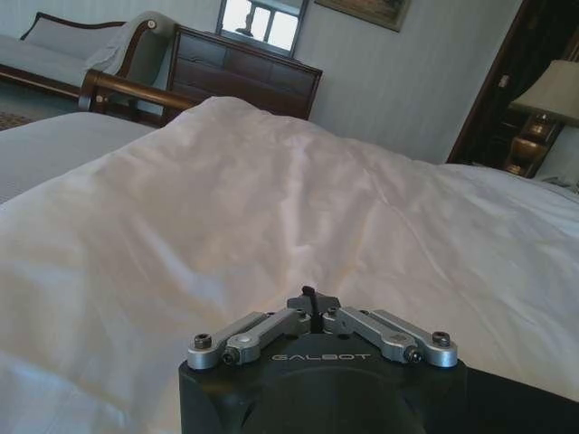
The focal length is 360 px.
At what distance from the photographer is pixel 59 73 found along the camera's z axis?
8.072 ft

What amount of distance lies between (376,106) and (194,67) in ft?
5.561

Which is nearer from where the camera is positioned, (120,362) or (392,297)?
(120,362)

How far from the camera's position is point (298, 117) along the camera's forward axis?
292.7 centimetres

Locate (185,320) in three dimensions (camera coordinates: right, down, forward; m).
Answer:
(-0.078, 0.072, 0.262)

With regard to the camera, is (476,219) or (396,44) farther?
(396,44)

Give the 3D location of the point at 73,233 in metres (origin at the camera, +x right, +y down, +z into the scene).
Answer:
(-0.153, 0.008, 0.250)

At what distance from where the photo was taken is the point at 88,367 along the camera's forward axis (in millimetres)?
186

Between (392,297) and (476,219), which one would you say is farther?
(476,219)

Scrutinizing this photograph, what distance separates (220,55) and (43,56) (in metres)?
1.264

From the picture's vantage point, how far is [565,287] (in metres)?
0.586

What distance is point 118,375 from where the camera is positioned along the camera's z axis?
0.647 feet

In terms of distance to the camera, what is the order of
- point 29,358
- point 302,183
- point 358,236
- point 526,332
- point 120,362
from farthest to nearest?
1. point 302,183
2. point 358,236
3. point 526,332
4. point 120,362
5. point 29,358

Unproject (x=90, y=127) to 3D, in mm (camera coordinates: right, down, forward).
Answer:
(-661, -310, 1164)

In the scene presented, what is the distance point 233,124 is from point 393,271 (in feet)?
2.485

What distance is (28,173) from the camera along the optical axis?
2.469 ft

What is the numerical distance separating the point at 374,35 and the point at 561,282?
311.1 centimetres

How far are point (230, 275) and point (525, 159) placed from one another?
2.583 meters

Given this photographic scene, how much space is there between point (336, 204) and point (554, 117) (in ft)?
7.513

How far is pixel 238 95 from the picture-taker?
9.292 ft

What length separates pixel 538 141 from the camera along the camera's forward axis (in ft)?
7.437

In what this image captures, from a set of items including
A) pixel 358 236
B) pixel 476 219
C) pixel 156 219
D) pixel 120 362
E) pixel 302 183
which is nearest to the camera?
pixel 120 362

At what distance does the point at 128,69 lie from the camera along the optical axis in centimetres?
248.5
